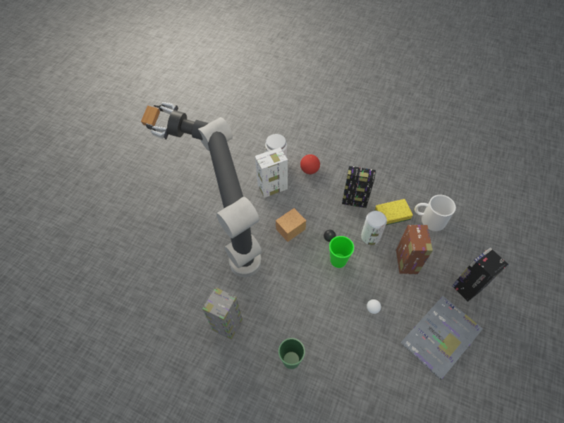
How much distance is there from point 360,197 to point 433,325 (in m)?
0.479

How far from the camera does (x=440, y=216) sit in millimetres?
1375

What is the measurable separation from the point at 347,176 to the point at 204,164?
0.583 m

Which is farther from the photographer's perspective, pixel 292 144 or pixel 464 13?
pixel 464 13

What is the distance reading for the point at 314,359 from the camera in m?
1.217

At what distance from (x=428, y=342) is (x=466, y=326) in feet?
0.434

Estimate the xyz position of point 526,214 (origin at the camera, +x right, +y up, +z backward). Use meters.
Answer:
(0.878, -0.011, -1.482)

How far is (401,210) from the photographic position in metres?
1.462

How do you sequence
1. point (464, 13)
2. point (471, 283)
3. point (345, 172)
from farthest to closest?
point (464, 13) > point (345, 172) > point (471, 283)

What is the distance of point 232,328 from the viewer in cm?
120.5

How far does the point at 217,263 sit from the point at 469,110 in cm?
124.9

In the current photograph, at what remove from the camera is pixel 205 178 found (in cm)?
158.7

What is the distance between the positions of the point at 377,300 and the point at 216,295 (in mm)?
520

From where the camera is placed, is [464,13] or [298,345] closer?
[298,345]

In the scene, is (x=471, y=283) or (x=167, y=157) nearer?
(x=471, y=283)

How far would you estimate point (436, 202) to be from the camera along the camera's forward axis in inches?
56.98

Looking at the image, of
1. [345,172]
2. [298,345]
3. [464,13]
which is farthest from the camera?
[464,13]

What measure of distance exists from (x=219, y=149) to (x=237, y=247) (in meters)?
0.307

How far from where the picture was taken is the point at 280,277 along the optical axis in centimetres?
136.0

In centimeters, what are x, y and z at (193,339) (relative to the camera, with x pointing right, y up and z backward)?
(-26.8, -38.8, -125.3)

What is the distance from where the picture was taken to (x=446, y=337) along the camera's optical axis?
123.6 centimetres

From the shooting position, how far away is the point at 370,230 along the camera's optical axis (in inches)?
52.94

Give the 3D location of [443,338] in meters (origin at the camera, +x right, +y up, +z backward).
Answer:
(0.481, -0.378, -1.235)
